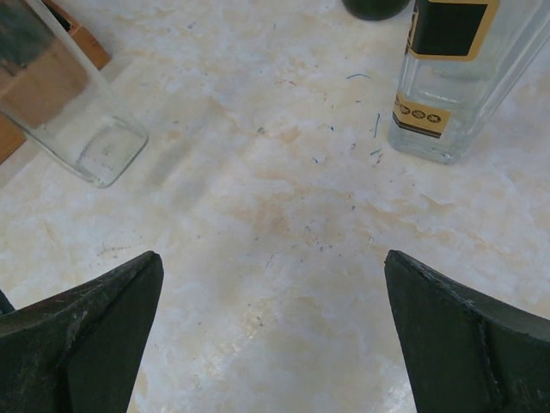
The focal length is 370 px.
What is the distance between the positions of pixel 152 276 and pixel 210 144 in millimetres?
228

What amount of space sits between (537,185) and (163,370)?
329 millimetres

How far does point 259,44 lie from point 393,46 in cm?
13.0

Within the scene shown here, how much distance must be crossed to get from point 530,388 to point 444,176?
0.263 meters

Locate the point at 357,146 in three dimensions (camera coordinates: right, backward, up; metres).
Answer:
(0.072, -0.323, 0.052)

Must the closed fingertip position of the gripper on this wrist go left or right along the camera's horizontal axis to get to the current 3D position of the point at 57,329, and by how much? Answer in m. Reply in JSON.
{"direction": "left", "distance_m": 0.046}

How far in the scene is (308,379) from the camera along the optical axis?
0.891ft

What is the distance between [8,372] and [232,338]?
238 millimetres

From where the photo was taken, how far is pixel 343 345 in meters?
0.275

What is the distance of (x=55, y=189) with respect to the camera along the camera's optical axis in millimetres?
362

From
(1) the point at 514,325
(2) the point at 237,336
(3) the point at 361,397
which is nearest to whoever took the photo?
(1) the point at 514,325

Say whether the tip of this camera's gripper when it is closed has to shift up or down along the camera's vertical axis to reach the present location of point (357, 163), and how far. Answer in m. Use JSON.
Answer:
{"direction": "up", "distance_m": 0.058}

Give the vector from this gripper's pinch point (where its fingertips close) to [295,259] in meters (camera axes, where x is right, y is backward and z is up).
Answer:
(0.017, -0.152, -0.021)

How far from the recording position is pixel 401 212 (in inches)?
11.75

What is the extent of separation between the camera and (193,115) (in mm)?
361

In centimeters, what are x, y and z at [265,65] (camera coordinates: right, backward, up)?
(-0.9, -36.5, 13.8)

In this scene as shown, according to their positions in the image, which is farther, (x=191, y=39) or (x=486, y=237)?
(x=191, y=39)

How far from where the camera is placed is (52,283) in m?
0.331

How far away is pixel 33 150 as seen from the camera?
1.251 ft

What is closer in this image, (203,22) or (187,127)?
(187,127)

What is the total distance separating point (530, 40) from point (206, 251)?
0.852ft

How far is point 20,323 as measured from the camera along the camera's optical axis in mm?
79

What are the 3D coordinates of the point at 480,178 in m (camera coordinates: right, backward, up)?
(0.167, -0.296, 0.023)

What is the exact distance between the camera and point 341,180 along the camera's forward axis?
0.316 meters

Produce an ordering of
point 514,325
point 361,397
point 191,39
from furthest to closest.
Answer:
point 191,39, point 361,397, point 514,325

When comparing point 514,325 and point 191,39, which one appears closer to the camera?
point 514,325

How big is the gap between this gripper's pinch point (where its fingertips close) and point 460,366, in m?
0.078
